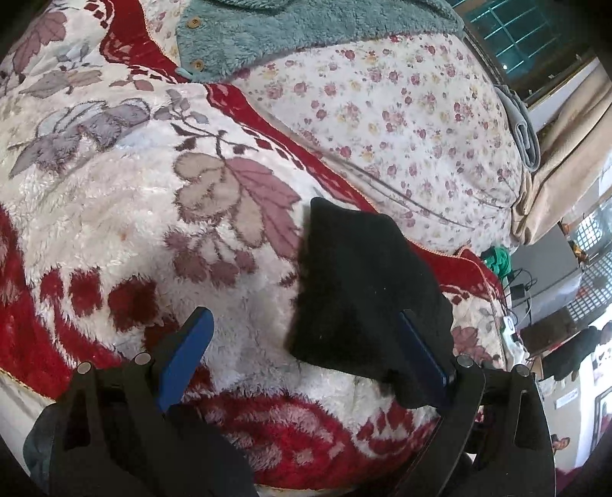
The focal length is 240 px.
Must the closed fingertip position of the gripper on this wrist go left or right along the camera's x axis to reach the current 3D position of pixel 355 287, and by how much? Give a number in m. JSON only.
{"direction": "right", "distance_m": 0.040}

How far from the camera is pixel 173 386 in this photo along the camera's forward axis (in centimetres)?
6.7

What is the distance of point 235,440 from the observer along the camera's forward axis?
11.4 centimetres

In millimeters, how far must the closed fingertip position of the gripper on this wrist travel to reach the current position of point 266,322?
40

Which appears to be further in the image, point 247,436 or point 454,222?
point 454,222

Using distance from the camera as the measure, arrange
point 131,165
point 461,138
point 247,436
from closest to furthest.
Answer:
point 247,436
point 131,165
point 461,138

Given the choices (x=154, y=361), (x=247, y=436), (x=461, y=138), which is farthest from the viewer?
(x=461, y=138)

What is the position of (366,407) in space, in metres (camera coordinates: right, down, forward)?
(0.059, 0.147, 0.179)

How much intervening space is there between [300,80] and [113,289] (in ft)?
1.497

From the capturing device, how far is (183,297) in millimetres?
127

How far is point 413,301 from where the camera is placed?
20.3cm

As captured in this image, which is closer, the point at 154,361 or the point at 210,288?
the point at 154,361

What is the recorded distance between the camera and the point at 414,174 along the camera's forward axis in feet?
1.616

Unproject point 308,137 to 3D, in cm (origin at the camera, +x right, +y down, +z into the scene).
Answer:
(1.2, -22.3, 42.8)

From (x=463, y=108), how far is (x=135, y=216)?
0.699 metres

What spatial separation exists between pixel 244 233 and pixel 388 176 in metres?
0.403

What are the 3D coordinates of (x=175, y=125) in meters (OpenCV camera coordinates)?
(-0.133, -0.130, 0.195)

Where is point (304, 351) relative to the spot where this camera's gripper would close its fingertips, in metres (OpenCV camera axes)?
(0.001, 0.038, 0.029)

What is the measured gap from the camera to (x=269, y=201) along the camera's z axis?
22.8 centimetres

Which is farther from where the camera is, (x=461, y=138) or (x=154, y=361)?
(x=461, y=138)

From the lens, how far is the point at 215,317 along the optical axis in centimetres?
13.5

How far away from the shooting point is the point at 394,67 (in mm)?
383

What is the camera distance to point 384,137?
1.471 ft

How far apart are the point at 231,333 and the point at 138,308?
0.060m

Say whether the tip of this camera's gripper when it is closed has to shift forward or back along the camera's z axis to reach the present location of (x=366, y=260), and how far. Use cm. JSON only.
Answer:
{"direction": "forward", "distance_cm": 5.9}

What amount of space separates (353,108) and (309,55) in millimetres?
147

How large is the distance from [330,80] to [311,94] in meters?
0.054
